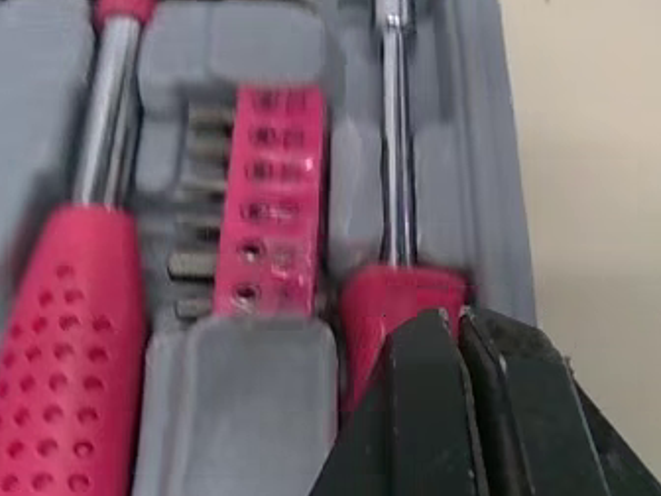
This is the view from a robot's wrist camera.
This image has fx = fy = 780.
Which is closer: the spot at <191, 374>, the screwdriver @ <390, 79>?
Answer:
the spot at <191, 374>
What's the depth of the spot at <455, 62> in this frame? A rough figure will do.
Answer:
0.14 m
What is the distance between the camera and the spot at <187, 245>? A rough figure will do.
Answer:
0.13 m
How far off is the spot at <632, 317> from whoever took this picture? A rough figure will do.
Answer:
0.14 m
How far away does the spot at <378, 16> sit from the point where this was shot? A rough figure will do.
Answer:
0.16 m
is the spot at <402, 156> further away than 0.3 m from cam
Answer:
no
